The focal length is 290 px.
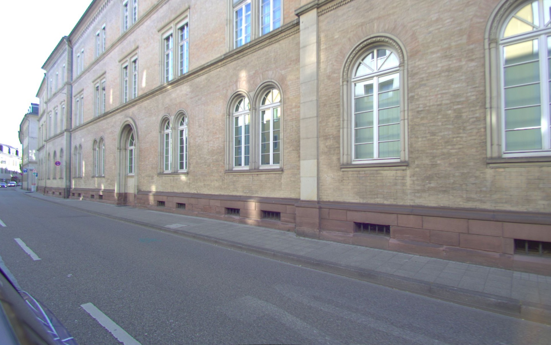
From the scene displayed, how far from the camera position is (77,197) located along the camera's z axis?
2371 centimetres

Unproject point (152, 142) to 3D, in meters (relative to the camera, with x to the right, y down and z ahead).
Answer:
(-6.09, -1.44, 14.64)

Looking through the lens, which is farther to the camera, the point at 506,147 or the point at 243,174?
the point at 243,174

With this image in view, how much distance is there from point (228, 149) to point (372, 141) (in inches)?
206

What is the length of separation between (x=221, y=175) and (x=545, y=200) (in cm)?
865

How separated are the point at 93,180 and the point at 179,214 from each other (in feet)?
42.0

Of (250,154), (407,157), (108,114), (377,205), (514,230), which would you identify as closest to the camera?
(514,230)

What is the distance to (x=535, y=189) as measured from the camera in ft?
15.0

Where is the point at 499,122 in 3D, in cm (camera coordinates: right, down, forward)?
(389, -82, 488)

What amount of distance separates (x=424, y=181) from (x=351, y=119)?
7.13ft

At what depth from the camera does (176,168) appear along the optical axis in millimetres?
13158

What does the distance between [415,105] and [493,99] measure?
1.25 meters

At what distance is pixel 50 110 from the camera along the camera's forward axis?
31.1 metres

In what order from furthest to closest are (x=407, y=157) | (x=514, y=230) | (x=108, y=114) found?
1. (x=108, y=114)
2. (x=407, y=157)
3. (x=514, y=230)

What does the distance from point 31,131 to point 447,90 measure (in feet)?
210

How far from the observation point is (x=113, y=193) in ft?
58.8

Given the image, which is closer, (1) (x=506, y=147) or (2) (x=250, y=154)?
(1) (x=506, y=147)

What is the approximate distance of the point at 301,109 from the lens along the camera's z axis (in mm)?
7645

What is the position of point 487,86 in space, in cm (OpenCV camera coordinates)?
(377, -144, 500)

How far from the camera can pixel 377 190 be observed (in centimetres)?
630

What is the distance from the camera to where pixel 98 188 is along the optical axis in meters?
20.3

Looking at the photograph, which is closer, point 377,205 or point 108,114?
point 377,205

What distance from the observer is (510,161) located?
4.75m
